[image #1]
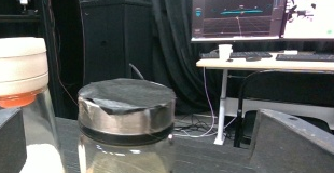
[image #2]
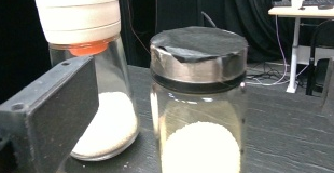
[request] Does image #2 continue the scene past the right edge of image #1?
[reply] no
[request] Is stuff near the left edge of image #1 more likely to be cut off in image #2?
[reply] no
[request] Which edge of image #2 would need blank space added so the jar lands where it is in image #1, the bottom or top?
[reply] top
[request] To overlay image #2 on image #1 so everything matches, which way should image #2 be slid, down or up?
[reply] down
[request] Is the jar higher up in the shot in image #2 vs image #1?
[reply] yes
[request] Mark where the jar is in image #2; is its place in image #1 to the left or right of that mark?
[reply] left
